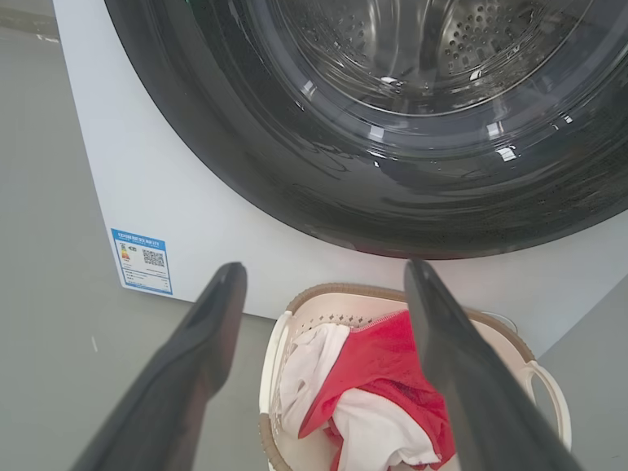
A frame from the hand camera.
- d_depth(the blue label at (x=144, y=260), the point at (x=344, y=402)) (m): 0.083
- more distant: the point at (x=133, y=114) or the point at (x=618, y=75): point at (x=133, y=114)
- lens-to-point at (x=309, y=407) distance (m): 0.443
- less depth (the point at (x=476, y=261) vs the point at (x=621, y=444)): point at (x=476, y=261)
- the point at (x=497, y=193) depth value (m): 0.362
